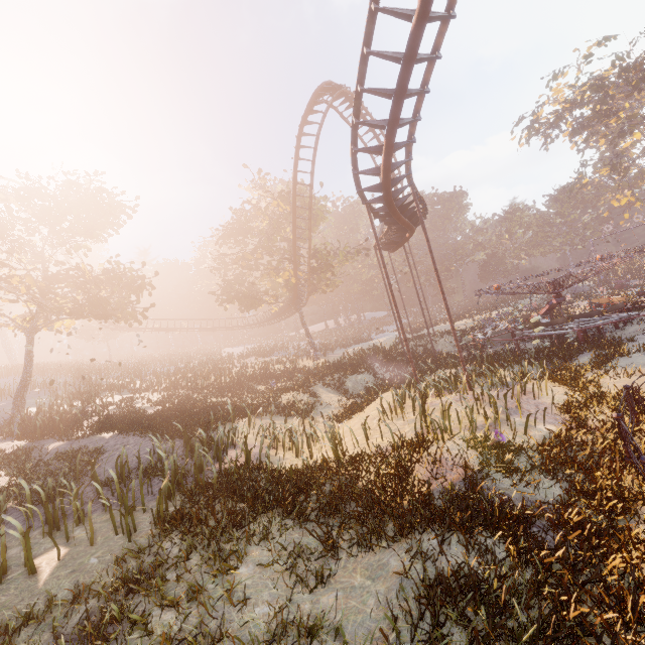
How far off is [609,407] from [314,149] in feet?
77.7

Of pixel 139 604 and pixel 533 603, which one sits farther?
pixel 139 604

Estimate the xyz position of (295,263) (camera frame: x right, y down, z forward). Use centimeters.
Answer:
(-251, -555, 3036)

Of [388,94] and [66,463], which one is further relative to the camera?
[66,463]

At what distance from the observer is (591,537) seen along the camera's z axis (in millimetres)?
5758

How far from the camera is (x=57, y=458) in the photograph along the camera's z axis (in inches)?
489

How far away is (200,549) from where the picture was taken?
6.04 m

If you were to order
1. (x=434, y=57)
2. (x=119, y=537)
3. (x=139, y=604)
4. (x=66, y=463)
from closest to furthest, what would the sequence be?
(x=139, y=604), (x=119, y=537), (x=434, y=57), (x=66, y=463)

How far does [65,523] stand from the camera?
7.02 m

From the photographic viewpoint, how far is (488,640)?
396cm

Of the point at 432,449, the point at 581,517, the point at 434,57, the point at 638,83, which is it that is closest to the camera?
the point at 581,517

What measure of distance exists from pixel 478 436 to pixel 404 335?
6.82m

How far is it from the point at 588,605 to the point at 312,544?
4441mm

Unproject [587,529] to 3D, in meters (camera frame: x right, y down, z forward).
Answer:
(4.55, 3.56, 5.55)

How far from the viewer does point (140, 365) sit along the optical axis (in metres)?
40.2

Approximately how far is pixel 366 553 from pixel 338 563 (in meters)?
0.68

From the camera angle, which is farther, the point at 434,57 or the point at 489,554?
the point at 434,57

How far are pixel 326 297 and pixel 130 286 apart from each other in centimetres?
5731

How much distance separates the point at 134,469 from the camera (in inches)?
419

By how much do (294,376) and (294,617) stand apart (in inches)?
891

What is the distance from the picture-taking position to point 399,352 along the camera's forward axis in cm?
2720

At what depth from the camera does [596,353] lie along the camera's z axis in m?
15.3

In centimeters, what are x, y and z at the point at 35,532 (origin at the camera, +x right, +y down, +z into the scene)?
(-680, 498, 764)
